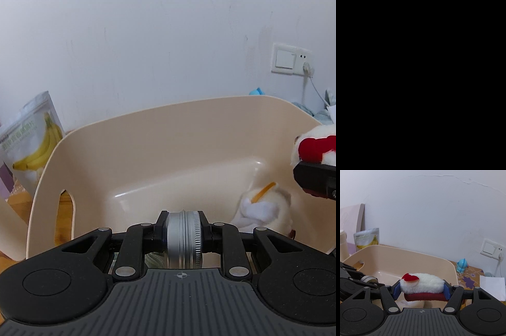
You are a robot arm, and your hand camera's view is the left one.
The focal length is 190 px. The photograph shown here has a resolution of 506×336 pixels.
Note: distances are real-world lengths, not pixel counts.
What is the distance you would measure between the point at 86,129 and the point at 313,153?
0.22m

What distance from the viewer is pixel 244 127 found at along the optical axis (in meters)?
0.26

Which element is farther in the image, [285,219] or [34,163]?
[34,163]

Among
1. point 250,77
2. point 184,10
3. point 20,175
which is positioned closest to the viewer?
point 20,175

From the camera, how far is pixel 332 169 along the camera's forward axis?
0.261 ft

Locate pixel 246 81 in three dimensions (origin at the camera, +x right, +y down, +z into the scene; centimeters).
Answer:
(20.9, -23.6, 45.2)

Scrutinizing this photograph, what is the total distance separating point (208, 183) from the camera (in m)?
0.28

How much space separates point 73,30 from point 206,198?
1.408ft

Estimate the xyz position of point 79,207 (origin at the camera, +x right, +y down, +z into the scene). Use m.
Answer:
(-0.102, 0.044, 0.202)

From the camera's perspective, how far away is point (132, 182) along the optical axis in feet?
0.90

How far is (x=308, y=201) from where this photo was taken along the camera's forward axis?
0.20 metres

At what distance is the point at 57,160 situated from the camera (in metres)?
0.18

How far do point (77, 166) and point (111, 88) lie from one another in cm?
27.0

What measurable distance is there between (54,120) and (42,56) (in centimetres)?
20.3

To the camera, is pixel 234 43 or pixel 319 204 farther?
pixel 234 43

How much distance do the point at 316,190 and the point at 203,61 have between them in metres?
0.41

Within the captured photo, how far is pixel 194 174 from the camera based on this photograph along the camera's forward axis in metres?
0.28

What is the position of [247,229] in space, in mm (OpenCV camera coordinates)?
(86, 68, 192)

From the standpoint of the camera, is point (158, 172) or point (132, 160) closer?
point (132, 160)

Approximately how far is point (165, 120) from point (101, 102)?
0.906ft

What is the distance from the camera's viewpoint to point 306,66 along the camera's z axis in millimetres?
411

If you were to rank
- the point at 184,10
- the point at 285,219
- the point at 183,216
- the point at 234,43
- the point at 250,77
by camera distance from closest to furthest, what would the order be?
the point at 183,216
the point at 285,219
the point at 184,10
the point at 234,43
the point at 250,77

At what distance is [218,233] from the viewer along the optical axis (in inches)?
3.99
